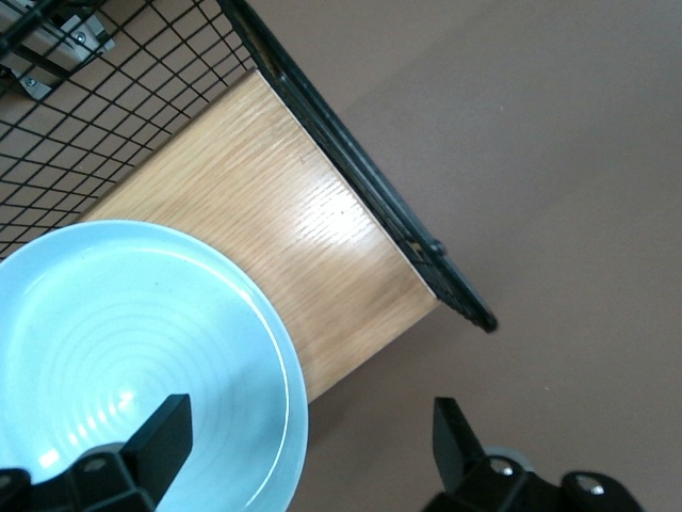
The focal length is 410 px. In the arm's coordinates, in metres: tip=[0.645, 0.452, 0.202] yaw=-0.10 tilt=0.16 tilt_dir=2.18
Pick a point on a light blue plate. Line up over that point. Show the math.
Light blue plate: pixel (124, 314)
Where the gripper would land: (331, 375)
Gap right in the image ~ -0.107 m
Gap up in the image ~ 0.032 m
Image right, in the arm's axes = (cos(yaw), sin(yaw)) = (cos(-0.10), sin(-0.10)) = (0.995, -0.100)
Image up, in the arm's axes = (-sin(yaw), cos(yaw)) = (0.100, 0.995)
Move = gap right * image right + gap up * image up = -0.107 * (0.995, -0.100) + 0.032 * (0.100, 0.995) = (-0.103, 0.043) m
New position = tip + move = (0.645, 0.452) + (-0.103, 0.043) = (0.542, 0.495) m
Distance to move = sqrt((-0.103)**2 + 0.043**2) = 0.112 m
Lined up already (within 0.02 m)? 0.112 >= 0.02, so no
